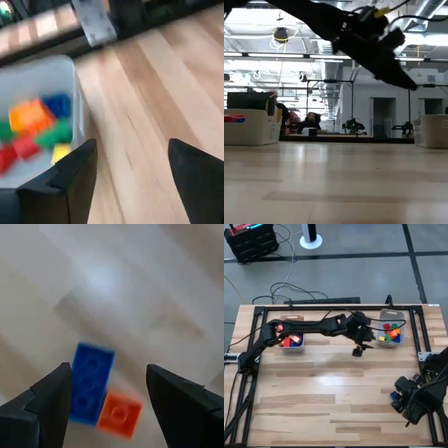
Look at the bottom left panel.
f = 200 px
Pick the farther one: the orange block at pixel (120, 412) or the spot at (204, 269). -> the spot at (204, 269)
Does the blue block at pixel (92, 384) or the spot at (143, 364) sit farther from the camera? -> the spot at (143, 364)
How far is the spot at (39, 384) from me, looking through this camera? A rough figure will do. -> 8cm
